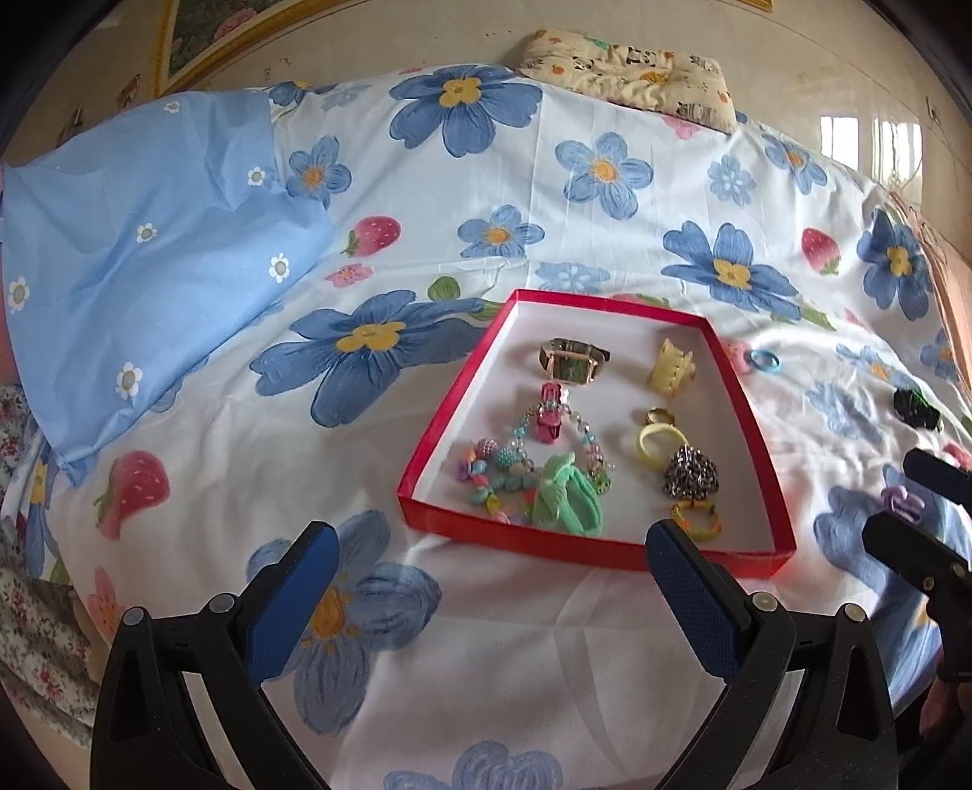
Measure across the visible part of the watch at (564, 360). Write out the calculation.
Actual span ≈ 5.1 cm
Endpoints: (539, 354), (599, 369)
Apparent span = √((599 − 539)² + (369 − 354)²) = 62 px
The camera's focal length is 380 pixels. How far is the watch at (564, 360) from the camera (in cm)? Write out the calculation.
Distance = focal length × actual span ÷ apparent span = 380 × 5.1 ÷ 62 = 31.3 cm
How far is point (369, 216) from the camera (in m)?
0.628
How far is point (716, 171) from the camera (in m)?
0.515
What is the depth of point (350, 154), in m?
0.563
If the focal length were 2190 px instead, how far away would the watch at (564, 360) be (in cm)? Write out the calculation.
Distance = focal length × actual span ÷ apparent span = 2190 × 5.1 ÷ 62 = 180.1 cm
